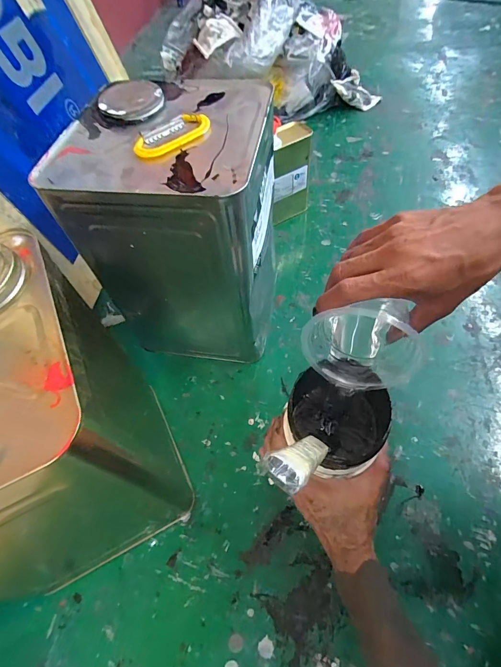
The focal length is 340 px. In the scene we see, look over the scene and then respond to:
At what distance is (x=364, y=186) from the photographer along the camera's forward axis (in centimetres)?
85.2

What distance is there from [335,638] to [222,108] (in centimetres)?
65.8

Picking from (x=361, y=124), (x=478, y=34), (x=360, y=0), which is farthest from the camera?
(x=360, y=0)

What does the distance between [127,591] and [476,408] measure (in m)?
0.578

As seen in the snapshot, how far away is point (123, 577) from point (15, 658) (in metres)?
0.139

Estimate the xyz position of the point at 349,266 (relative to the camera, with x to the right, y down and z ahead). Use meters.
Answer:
(0.091, -0.061, 0.314)

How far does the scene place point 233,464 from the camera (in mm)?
527

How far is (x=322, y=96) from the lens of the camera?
1001mm

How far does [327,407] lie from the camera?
0.410 m

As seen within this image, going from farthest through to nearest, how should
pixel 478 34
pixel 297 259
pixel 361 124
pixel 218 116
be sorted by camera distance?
pixel 478 34
pixel 361 124
pixel 297 259
pixel 218 116

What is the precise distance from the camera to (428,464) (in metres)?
0.509

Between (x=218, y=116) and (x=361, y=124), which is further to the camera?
(x=361, y=124)

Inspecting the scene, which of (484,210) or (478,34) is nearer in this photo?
(484,210)

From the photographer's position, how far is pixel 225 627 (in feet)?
1.391

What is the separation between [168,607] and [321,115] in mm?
1184

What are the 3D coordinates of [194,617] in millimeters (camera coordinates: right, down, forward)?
(-71, 360, 431)

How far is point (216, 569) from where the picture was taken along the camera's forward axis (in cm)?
45.6

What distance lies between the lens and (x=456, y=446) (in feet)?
1.708

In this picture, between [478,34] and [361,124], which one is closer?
[361,124]

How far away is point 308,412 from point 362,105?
1.055m

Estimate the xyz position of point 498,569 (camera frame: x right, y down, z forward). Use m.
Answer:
(0.317, 0.302, 0.436)

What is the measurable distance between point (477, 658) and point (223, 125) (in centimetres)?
68.1

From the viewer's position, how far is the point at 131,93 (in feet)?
1.407
